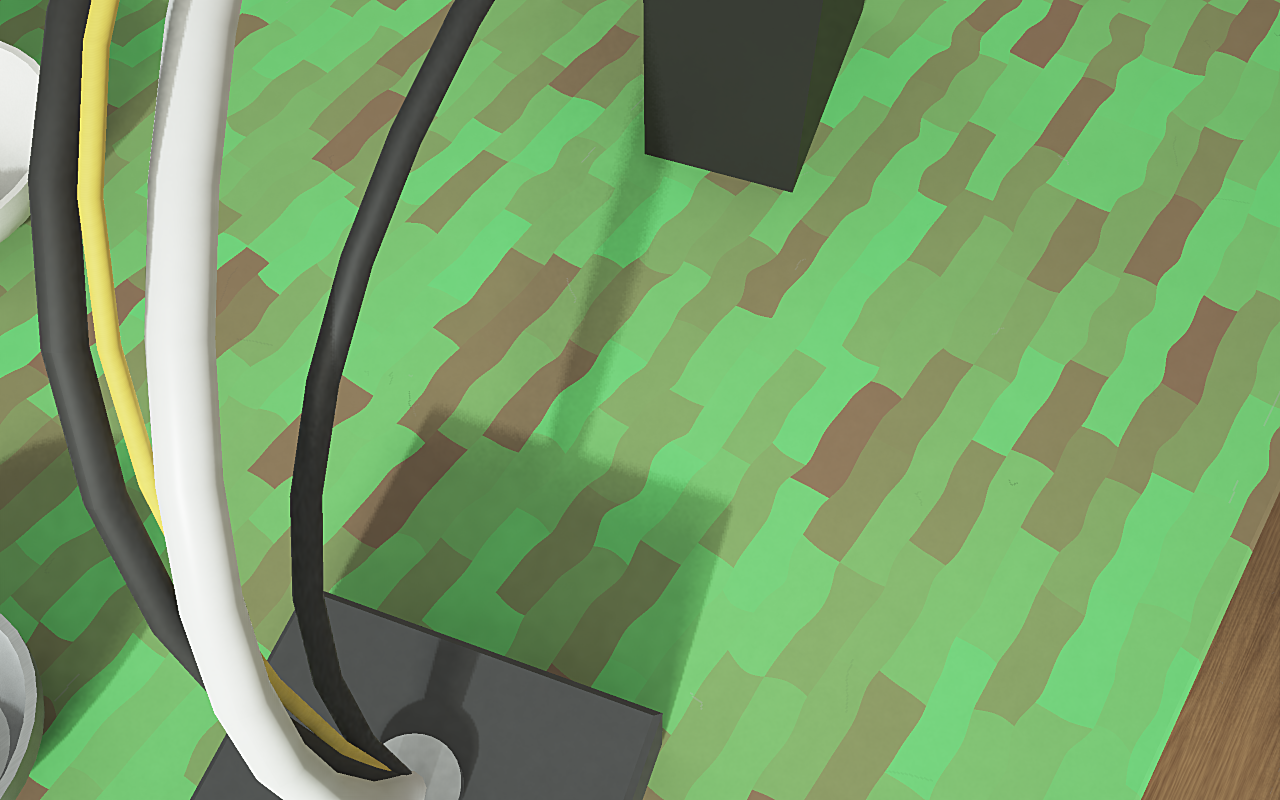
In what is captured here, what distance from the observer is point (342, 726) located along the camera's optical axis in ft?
0.842

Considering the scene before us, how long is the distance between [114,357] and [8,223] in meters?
0.290

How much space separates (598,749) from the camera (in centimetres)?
29.4

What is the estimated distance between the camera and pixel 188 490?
0.178 meters

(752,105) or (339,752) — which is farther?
(752,105)

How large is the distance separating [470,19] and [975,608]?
0.244 meters

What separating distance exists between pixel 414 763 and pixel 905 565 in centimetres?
16.8

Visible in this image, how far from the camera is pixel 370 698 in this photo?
302 millimetres

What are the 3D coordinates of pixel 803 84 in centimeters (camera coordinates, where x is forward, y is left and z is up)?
(39.5, -5.9, 11.3)

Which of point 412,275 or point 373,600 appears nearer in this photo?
point 373,600

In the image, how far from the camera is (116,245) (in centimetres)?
43.5

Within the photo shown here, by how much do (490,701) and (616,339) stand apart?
154 mm

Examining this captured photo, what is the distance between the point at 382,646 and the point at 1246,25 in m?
0.456

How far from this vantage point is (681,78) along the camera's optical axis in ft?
1.356

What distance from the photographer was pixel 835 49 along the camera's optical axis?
1.443 feet

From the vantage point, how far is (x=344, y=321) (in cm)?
21.2

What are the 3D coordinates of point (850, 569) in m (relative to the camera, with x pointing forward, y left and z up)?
(0.361, -0.069, -0.055)

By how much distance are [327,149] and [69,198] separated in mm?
310

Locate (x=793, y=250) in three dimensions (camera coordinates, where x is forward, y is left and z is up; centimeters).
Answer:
(43.0, -6.0, 5.8)

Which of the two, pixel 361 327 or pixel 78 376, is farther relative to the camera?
pixel 361 327

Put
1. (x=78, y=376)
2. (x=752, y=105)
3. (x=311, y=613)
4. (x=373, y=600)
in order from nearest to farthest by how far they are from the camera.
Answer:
(x=78, y=376)
(x=311, y=613)
(x=373, y=600)
(x=752, y=105)

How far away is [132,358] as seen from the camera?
1.334 ft

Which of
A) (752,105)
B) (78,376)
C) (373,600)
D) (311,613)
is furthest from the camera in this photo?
(752,105)
